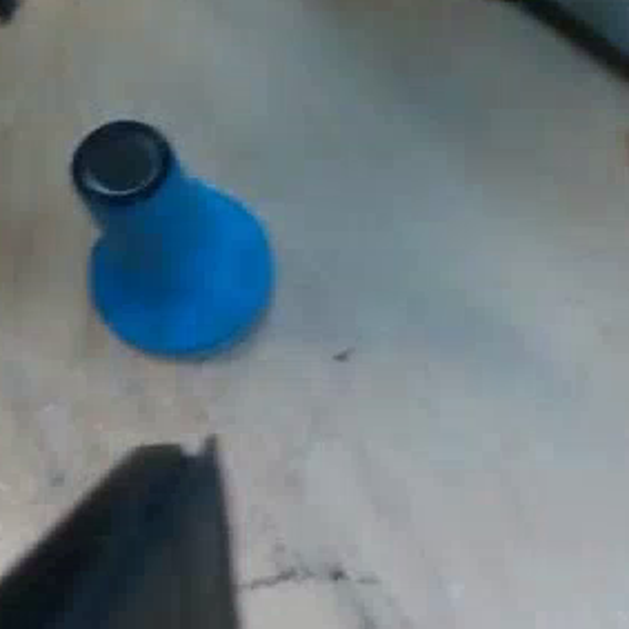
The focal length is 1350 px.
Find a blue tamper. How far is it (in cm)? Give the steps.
Pixel: (172, 263)
Edge pixels: (92, 250), (261, 224)
Span in the image = sqrt((261 - 92)**2 + (250 - 224)**2) = 171 px
True span ~ 4.6 cm
Depth = focal length * true span / span in the image = 1350 * 4.6 / 171 = 36.3 cm
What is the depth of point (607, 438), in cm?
36.3
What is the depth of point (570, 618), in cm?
34.1
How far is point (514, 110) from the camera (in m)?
0.413
